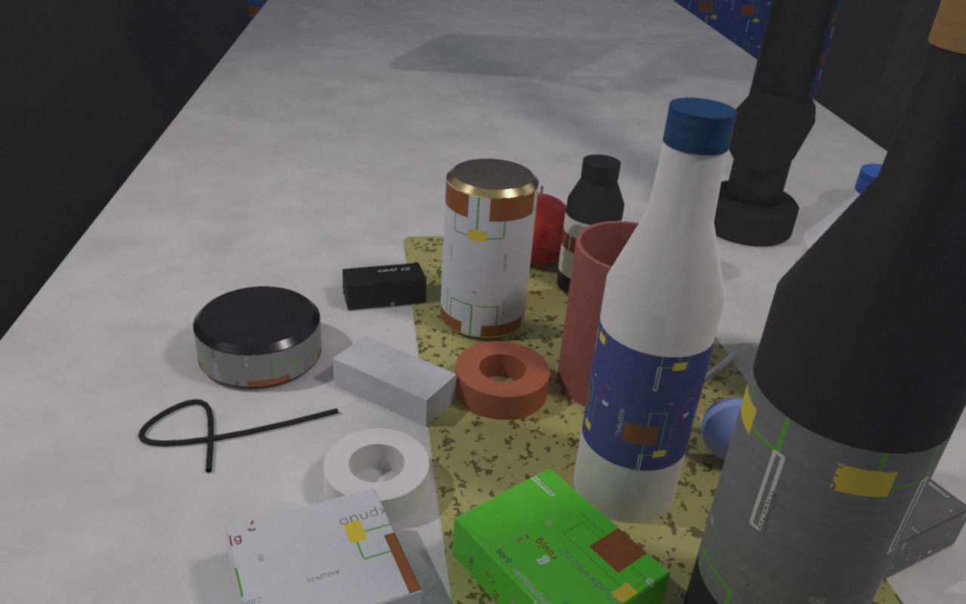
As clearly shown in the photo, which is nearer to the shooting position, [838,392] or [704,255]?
[838,392]

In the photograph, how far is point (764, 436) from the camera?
313mm

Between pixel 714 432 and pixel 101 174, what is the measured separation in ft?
3.076

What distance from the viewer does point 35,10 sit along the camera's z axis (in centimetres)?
89.3

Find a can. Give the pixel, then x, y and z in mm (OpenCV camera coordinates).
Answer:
[487, 247], at (3, -38, 557)

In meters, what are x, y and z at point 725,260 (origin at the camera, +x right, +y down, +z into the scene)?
(0.227, -0.039, 0.743)

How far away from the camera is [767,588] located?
33.4 cm

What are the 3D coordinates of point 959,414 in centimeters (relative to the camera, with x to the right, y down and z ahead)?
(17.3, 4.1, 28.9)

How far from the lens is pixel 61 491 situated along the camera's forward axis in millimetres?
445

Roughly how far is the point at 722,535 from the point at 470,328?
11.11 inches

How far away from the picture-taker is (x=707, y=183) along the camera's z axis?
0.362 metres

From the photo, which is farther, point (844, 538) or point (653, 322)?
point (653, 322)

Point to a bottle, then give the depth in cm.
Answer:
[657,326], 38.4 cm

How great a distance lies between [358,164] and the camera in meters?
0.887

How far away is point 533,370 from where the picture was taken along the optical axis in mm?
539

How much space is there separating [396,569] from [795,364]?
8.11 inches

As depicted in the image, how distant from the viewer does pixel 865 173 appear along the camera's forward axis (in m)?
0.478

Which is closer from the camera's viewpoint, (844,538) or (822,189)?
(844,538)

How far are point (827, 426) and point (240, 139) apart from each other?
0.795 metres
